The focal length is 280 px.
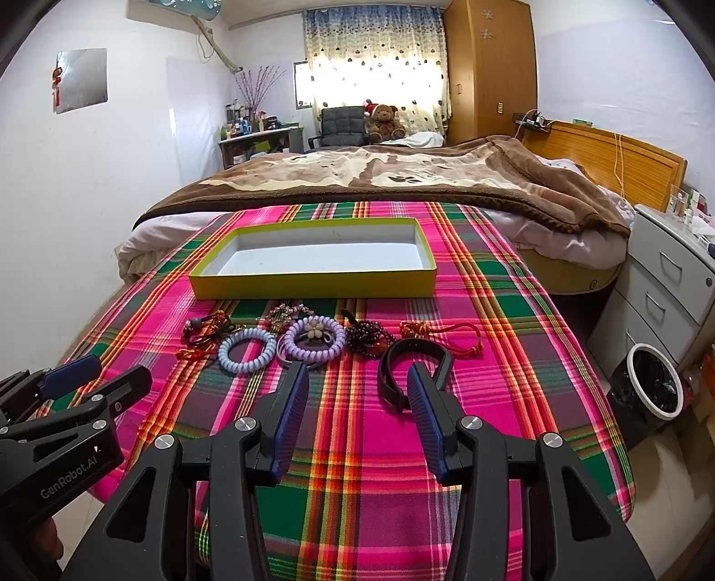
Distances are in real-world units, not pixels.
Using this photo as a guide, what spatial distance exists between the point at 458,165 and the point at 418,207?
107.3 cm

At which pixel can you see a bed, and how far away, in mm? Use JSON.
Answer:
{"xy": [381, 175], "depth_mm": 1087}

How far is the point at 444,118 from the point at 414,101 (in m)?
0.339

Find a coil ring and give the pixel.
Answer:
(247,350)

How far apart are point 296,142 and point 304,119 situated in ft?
1.072

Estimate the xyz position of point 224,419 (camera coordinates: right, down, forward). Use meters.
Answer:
(-0.097, 0.093, 0.173)

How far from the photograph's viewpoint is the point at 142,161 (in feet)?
4.176

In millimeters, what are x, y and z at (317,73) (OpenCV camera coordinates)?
(-392, -2156, 2162)

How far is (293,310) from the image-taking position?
26.5 centimetres

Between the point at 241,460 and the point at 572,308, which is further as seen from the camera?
the point at 572,308

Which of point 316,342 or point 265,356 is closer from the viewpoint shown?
point 265,356

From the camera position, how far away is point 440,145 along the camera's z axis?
2225 millimetres

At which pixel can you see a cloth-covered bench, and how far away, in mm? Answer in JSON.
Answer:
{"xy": [358, 449], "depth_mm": 156}

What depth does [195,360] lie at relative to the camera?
8.81 inches

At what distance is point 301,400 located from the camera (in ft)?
0.326

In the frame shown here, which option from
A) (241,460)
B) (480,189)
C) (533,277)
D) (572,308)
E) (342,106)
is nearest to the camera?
(241,460)

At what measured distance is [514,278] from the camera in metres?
0.311

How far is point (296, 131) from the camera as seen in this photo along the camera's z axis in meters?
2.344

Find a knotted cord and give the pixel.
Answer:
(440, 335)

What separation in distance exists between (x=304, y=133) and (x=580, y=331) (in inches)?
110.48

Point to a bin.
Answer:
(655, 385)

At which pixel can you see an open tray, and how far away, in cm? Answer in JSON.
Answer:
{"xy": [312, 285], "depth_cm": 28.4}

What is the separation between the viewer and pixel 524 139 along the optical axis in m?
1.646
